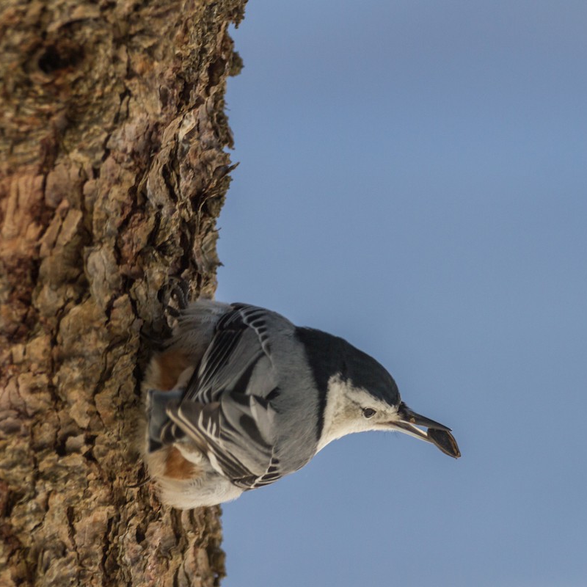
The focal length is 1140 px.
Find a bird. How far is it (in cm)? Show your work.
Position in the image: (259, 402)
Endpoints: (145, 410), (446, 426)
Size in pixels = √((446 − 145)² + (426 − 410)²) = 301 px
Real size ≈ 9.5 cm
Depth = focal length × real size / size in pixels = 1140 × 9.5 / 301 = 36.0 cm
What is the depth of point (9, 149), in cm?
28.9
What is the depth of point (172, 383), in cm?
35.0
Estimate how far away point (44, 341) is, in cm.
31.5
